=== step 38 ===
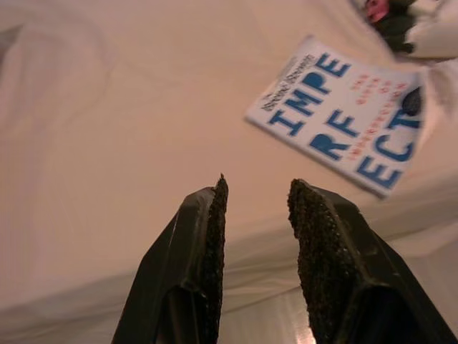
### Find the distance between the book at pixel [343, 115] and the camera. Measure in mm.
365 mm

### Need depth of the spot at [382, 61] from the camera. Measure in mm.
421 mm

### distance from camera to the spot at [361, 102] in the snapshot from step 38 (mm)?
365 mm

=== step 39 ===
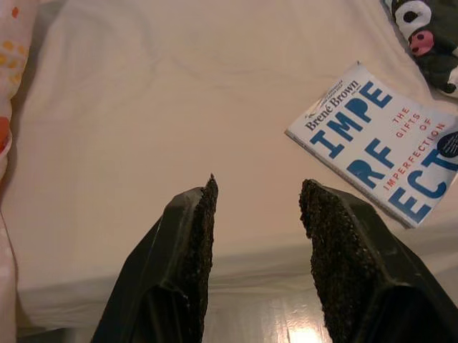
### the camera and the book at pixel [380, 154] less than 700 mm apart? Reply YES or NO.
YES

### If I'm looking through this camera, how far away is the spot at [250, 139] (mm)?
418 mm

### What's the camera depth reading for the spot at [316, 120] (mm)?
417 mm

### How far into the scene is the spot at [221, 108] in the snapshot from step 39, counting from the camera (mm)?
445 mm

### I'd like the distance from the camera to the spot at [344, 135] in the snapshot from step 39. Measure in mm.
402 mm

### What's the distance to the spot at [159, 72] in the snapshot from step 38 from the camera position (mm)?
470 mm

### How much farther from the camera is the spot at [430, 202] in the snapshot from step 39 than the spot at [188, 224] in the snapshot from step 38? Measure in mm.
276 mm

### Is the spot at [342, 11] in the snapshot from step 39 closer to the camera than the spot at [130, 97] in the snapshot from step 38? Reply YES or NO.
NO

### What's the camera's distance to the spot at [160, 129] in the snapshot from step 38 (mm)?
412 mm

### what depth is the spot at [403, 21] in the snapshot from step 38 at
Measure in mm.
419 mm

